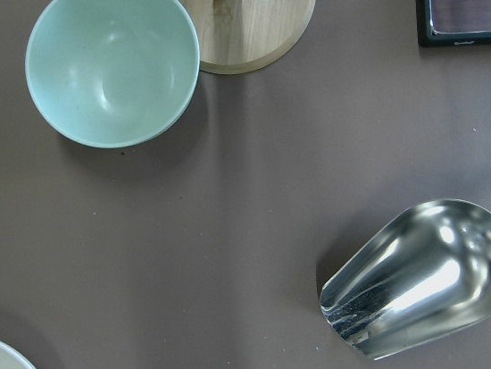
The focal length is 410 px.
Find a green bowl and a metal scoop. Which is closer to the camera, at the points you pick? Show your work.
Green bowl: pixel (112, 52), depth ~ 35.8 cm
Metal scoop: pixel (436, 271), depth ~ 31.4 cm
Compare the depths: 31.4 < 35.8
Closer to the camera: metal scoop
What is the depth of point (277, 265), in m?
0.350
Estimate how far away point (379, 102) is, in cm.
35.2
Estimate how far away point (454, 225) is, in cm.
31.2
